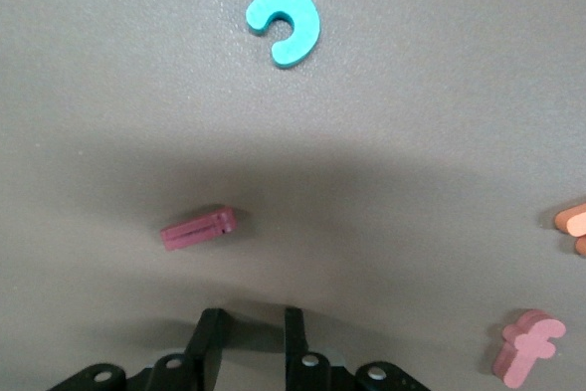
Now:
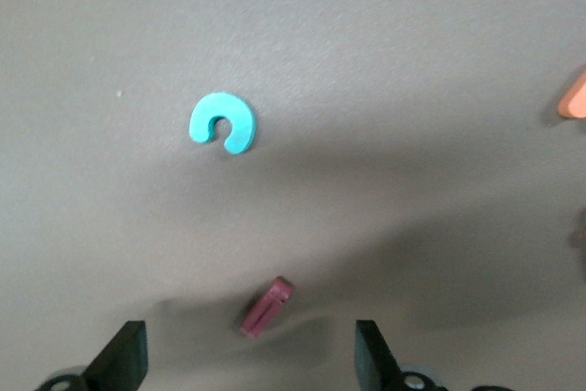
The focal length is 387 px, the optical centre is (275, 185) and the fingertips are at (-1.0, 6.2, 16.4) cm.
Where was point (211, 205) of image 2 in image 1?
[210, 97]
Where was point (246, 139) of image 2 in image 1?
[295, 56]
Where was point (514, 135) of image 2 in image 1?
[510, 214]
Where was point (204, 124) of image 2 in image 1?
[266, 12]
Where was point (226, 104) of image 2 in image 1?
[301, 9]
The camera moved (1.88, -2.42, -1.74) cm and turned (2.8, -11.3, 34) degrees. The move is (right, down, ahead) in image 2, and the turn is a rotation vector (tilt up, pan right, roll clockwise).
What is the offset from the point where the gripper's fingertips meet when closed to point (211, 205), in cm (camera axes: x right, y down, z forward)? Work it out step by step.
In image 1: (210, 97)
Lens distortion: small
Without the rotation = (210, 97) rotated by (-2.8, 11.3, -34) degrees = (251, 146)
Disparity in y = 146 - 205 = -59 px
Pixels from centre = 146 - 185 = -39 px
Depth = (focal length · move down - pixels from centre · move ahead) / disparity = (387 · (-2.42) - (-39) · (-1.74)) / (-59) = (-936.54 - 67.86) / (-59) = -1004.4 / (-59) = 17.0 cm
Right of the camera = (x - centre x) · depth / focal length = (211 - 275) · 17.0 / 387 = -2.8 cm
Down from the camera = (y - centre y) · depth / focal length = (205 - 185) · 17.0 / 387 = 0.9 cm
Offset = (right, down, depth) - fingertips = (-2.8, 0.9, 17.0) - (-1.0, 6.2, 16.4) = (-1.8, -5.3, 0.6) cm
If I closed now, would that point be between the fingertips? no
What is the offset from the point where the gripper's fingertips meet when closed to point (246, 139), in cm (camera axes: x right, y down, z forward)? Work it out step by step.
In image 1: (295, 56)
Lens distortion: small
Without the rotation = (295, 56) rotated by (-2.8, 11.3, -34) degrees = (297, 63)
Disparity in y = 63 - 139 = -76 px
Pixels from centre = 63 - 185 = -122 px
Depth = (focal length · move down - pixels from centre · move ahead) / disparity = (387 · (-2.42) - (-122) · (-1.74)) / (-76) = (-936.54 - 212.28) / (-76) = -1148.82 / (-76) = 15.1 cm
Right of the camera = (x - centre x) · depth / focal length = (246 - 275) · 15.1 / 387 = -1.1 cm
Down from the camera = (y - centre y) · depth / focal length = (139 - 185) · 15.1 / 387 = -1.8 cm
Offset = (right, down, depth) - fingertips = (-1.1, -1.8, 15.1) - (-1.0, 6.2, 16.4) = (-0.1, -8.0, -1.3) cm
If I closed now, would that point be between the fingertips? no
